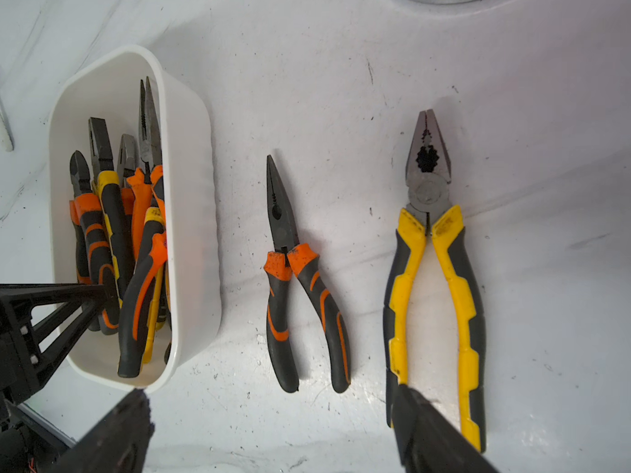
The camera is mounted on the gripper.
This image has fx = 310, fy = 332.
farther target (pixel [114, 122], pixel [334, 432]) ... pixel [114, 122]
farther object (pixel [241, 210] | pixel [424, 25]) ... pixel [241, 210]
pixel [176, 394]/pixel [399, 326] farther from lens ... pixel [176, 394]
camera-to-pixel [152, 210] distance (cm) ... 23.8
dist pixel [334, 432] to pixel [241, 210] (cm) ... 17.0
